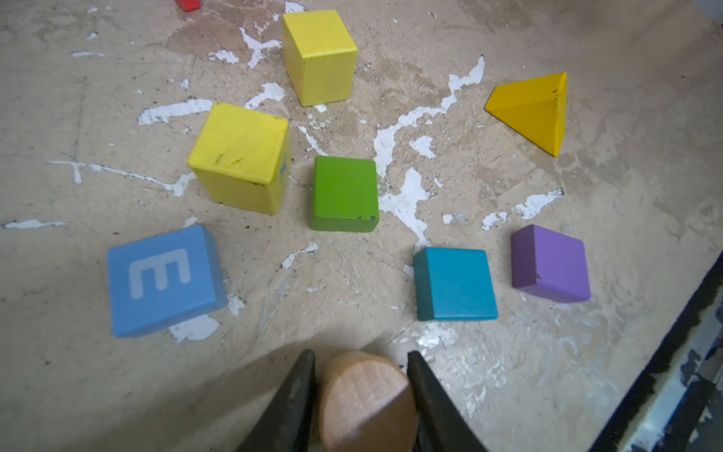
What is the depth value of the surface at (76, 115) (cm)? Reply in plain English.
The depth is 11.8 centimeters.

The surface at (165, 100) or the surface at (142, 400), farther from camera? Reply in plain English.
The surface at (165, 100), I'd say.

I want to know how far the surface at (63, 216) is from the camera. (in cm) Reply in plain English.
10.2 centimeters or so.

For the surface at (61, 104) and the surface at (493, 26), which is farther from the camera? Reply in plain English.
The surface at (493, 26) is the more distant one.

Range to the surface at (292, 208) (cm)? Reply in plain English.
I'd estimate 12.2 centimeters.

